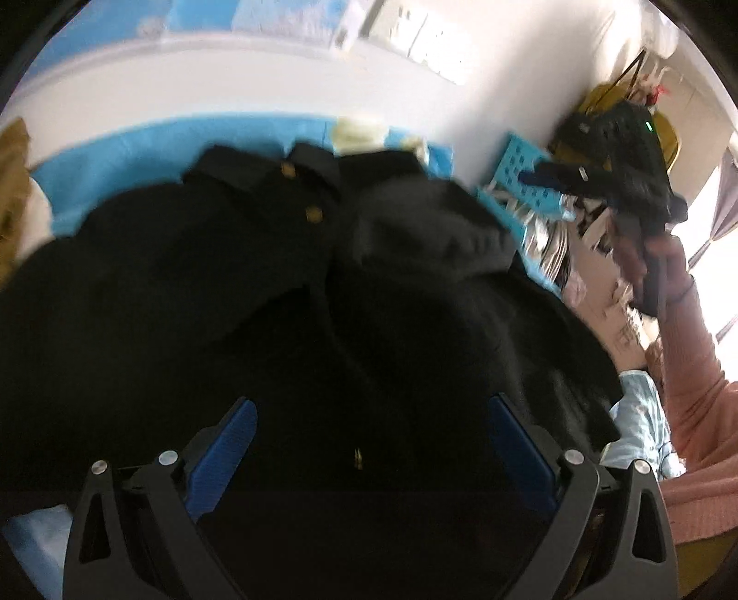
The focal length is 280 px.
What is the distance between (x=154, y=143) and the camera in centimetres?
19.1

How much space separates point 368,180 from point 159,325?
0.720 ft

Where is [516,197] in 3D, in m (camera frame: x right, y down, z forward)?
(0.431, -0.328, 0.692)

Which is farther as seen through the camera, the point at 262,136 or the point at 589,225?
the point at 589,225

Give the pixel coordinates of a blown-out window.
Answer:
[724, 259]

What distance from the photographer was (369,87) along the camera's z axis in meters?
0.318

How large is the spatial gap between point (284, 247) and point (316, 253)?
0.022m

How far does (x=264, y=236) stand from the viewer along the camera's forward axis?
177 millimetres

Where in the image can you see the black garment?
(277, 287)

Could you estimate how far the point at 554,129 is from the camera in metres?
0.727

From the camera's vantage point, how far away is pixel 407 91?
14.10 inches

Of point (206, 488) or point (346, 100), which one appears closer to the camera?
point (206, 488)

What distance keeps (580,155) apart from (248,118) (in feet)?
3.620

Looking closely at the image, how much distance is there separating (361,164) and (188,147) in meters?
0.193

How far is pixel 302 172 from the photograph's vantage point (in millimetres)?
224

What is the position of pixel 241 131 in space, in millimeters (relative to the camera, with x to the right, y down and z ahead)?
(-147, -209, 258)

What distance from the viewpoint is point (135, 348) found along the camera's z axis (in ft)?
0.355

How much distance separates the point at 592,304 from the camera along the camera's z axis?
1603mm

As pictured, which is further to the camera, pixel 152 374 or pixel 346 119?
pixel 346 119
